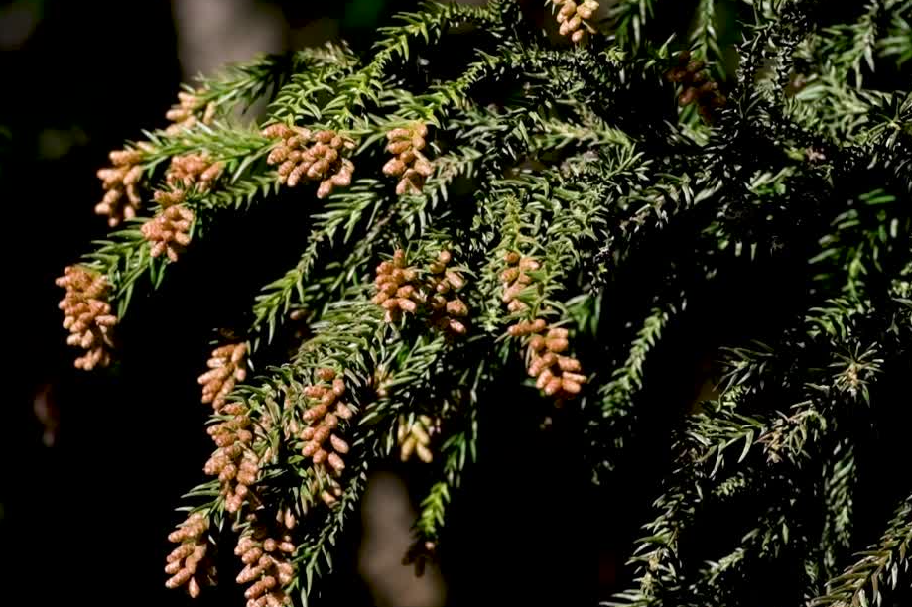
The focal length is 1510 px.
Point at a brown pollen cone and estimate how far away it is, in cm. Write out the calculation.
Pixel: (325, 433)
Edge pixels: (325, 368), (327, 505)
Apparent span = sqrt((327 - 325)^2 + (505 - 368)^2) = 137 px
Real span: about 3.4 cm
Depth = focal length * real span / apparent span = 1510 * 3.4 / 137 = 37.5 cm
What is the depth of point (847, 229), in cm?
39.9
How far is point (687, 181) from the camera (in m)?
0.39
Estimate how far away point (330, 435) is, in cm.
37.8
